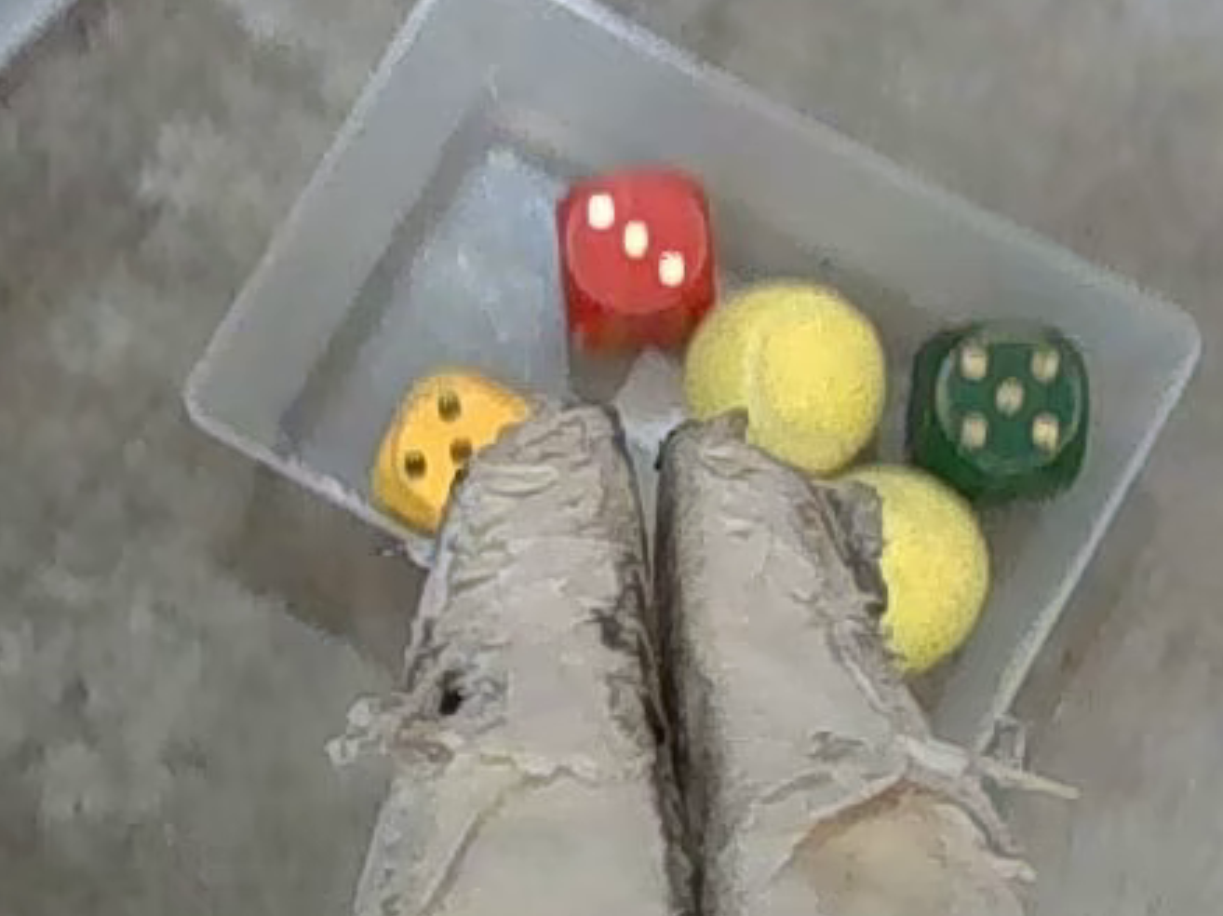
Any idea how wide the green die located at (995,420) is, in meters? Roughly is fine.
0.05 meters
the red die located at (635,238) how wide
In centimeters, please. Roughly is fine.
5 centimeters
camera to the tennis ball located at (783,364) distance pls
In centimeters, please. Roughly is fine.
56 centimeters
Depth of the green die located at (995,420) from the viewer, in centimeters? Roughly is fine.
56 centimeters
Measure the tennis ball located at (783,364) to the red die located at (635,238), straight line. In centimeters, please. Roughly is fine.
6 centimeters
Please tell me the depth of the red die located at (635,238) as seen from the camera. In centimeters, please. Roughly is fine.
57 centimeters
